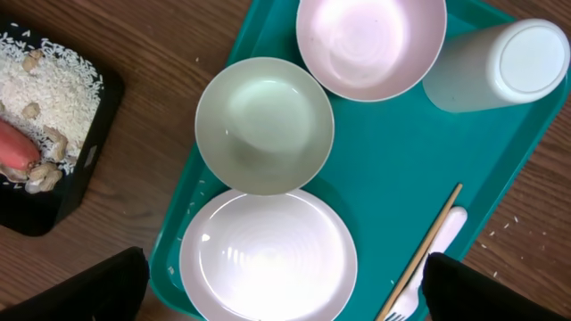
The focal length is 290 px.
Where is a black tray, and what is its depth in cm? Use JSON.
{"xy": [32, 213], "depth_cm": 30.3}
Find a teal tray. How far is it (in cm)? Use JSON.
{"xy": [411, 148], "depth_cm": 29.5}
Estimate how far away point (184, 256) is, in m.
0.302
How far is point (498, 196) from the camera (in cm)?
28.9
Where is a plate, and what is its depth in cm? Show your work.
Location: (268, 253)
Edges: (180, 255), (356, 255)
Apparent size = 356 - 180 = 176 px
Real size ~ 18.3 cm
Distance = focal length * real size / apparent size = 290 * 18.3 / 176 = 30.2 cm
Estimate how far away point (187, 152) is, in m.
0.302
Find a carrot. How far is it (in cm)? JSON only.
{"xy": [19, 151], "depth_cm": 27.9}
